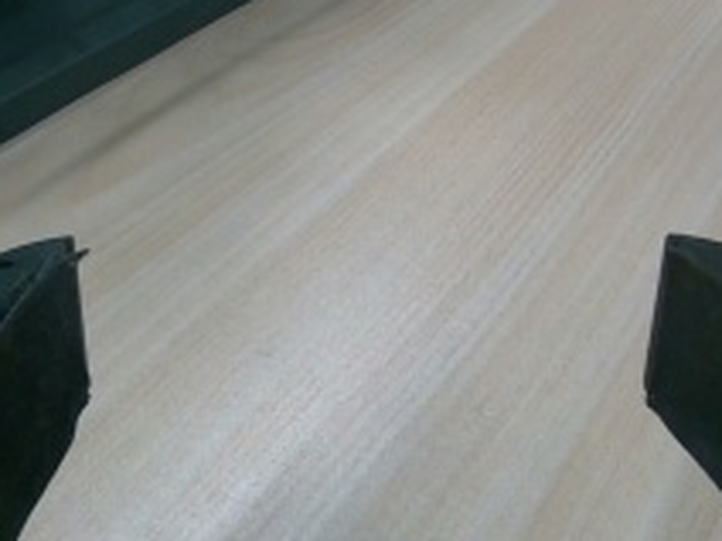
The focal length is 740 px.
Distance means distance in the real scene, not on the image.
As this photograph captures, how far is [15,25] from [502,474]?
0.18 m

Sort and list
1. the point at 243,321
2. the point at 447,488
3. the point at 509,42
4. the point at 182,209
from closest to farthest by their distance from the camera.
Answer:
1. the point at 447,488
2. the point at 243,321
3. the point at 182,209
4. the point at 509,42

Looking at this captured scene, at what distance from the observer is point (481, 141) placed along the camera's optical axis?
0.720 feet

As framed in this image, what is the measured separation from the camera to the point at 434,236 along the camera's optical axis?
0.19 m

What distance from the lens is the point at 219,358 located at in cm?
16.5

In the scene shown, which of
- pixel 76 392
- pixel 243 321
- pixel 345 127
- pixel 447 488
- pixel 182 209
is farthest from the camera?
pixel 345 127

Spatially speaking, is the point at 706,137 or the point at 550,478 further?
the point at 706,137

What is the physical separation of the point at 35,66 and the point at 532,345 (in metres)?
0.15

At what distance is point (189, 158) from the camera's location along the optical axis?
0.20m

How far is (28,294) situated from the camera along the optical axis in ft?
0.26

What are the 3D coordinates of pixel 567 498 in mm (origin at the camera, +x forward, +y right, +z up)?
(152, 40, -45)

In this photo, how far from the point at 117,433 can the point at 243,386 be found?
28 millimetres

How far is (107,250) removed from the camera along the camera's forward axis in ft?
0.59

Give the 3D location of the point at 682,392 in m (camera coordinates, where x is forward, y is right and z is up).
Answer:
(0.093, 0.039, -0.015)

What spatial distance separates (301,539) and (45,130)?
138mm

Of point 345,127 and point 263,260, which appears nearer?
point 263,260

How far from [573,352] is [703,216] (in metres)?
0.06

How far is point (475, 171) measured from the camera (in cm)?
21.1

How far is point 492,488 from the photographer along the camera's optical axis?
15.2 centimetres

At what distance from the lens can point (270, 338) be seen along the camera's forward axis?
0.17 m

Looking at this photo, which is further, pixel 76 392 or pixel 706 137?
pixel 706 137

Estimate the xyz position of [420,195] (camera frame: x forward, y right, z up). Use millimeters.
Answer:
(203, 16, 21)

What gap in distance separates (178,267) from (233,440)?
0.159 ft
